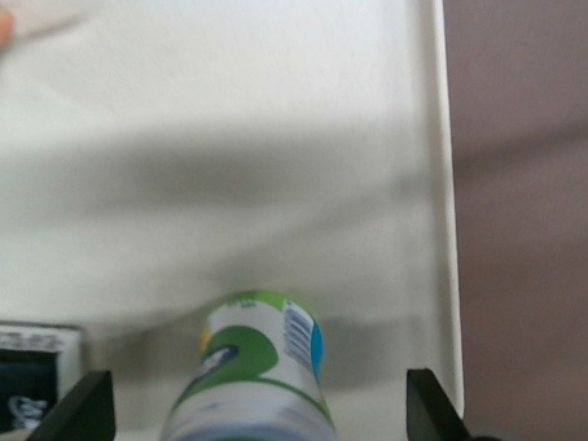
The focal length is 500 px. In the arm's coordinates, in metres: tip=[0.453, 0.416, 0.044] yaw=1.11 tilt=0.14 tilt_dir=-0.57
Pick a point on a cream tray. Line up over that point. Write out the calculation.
Cream tray: pixel (266, 86)
Spot straight below the gripper: (264, 374)
Gap right in the picture ≈ -0.001 m
Gap up in the picture ≈ 0.085 m
Picture right, in the arm's axes = (cos(yaw), sin(yaw)) = (cos(1.11), sin(1.11)) = (0.445, 0.896)
Picture up, in the arm's axes = (-sin(yaw), cos(yaw)) = (-0.896, 0.445)
Move = gap right · picture right + gap up · picture up = -0.001 · (0.445, 0.896) + 0.085 · (-0.896, 0.445) = (-0.077, 0.037) m
Target = tip + move = (0.453, 0.416) + (-0.077, 0.037) = (0.376, 0.453) m
Length of the move = √((-0.077)² + 0.037²) = 0.085 m
Lined up before moving (within 0.02 m)? 0.085 ≥ 0.02, so no
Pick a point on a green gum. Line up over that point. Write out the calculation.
Green gum: pixel (253, 411)
Spot straight below the gripper: (264, 374)
Gap right in the picture ≈ -0.001 m
Gap up in the picture ≈ 0.006 m (measured in the arm's xy plane; from this camera angle, the point appears below the landing spot)
Picture right, in the arm's axes = (cos(yaw), sin(yaw)) = (cos(1.11), sin(1.11)) = (0.445, 0.896)
Picture up, in the arm's axes = (-sin(yaw), cos(yaw)) = (-0.896, 0.445)
Move = gap right · picture right + gap up · picture up = -0.001 · (0.445, 0.896) + 0.006 · (-0.896, 0.445) = (-0.006, 0.002) m
Target = tip + move = (0.453, 0.416) + (-0.006, 0.002) = (0.447, 0.418) m
Length of the move = √((-0.006)² + 0.002²) = 0.006 m
Lined up before moving (within 0.02 m)? 0.006 < 0.02, so yes
